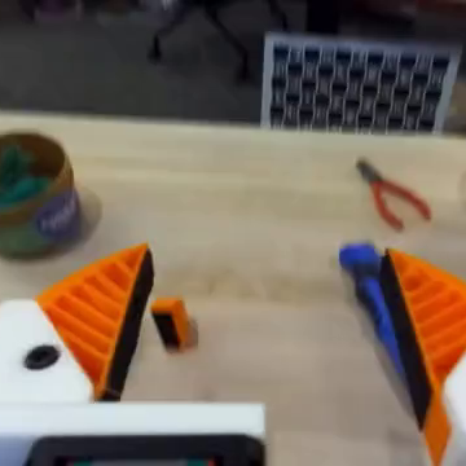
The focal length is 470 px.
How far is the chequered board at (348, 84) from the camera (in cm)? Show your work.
True size ≈ 62.9 cm
Edge pixels: (262, 79), (451, 92)
Size in pixels = √((451 − 262)² + (92 − 79)²) = 189 px
Depth = focal length × true size / size in pixels = 470 × 62.9 / 189 = 156.4 cm
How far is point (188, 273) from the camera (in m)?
0.548
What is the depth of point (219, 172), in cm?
66.5
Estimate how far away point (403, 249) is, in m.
0.570
